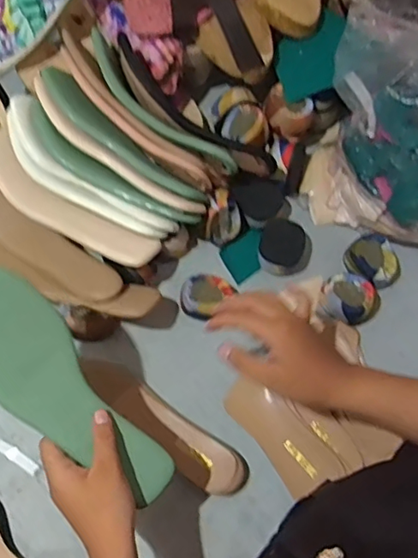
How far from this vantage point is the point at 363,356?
609mm

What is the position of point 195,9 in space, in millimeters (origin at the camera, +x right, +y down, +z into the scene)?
(-15, -305, 637)

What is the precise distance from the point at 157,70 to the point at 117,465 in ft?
1.484

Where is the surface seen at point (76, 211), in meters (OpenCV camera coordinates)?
(-0.148, -0.075, 0.609)

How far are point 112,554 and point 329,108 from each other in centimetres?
54.3

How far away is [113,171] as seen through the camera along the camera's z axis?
0.608 metres

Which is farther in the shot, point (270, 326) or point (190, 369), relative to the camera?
point (190, 369)

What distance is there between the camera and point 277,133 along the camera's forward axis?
669 mm

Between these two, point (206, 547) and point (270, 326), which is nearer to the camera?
point (270, 326)

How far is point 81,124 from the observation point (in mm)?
606

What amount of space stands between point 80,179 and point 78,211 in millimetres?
35

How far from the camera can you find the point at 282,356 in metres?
0.451

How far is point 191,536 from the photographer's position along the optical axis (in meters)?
0.548

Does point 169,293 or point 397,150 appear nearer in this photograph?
point 397,150

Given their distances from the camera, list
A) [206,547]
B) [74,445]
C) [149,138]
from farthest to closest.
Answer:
1. [149,138]
2. [206,547]
3. [74,445]

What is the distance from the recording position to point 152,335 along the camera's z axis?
62.9 cm

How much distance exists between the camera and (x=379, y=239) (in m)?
0.625

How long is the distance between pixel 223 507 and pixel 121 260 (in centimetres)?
28.7

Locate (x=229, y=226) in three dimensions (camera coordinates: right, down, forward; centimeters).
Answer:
(2.3, -6.1, 64.0)

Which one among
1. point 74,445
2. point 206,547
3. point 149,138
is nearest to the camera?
point 74,445

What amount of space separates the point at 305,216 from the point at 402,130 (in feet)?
0.526

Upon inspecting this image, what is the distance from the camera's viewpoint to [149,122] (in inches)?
24.25

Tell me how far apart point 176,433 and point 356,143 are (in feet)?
1.199
